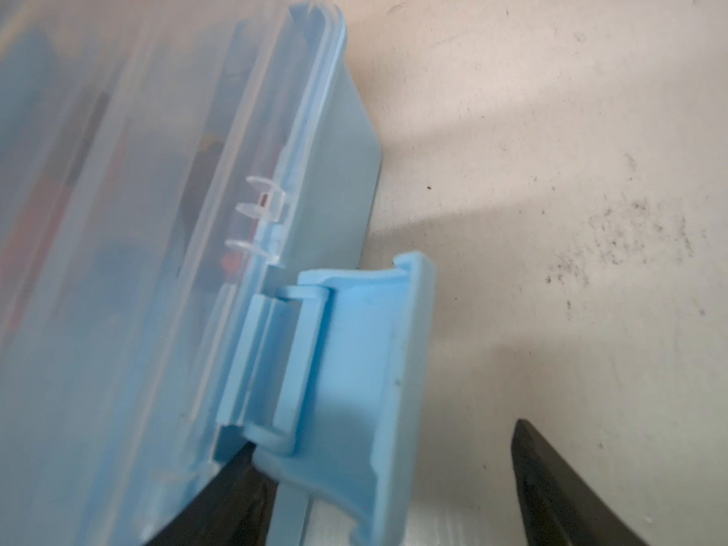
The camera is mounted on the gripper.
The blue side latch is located 3 cm from the end effector's fingertips.
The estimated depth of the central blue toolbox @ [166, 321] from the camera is 8 cm.
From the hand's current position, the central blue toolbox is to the left.
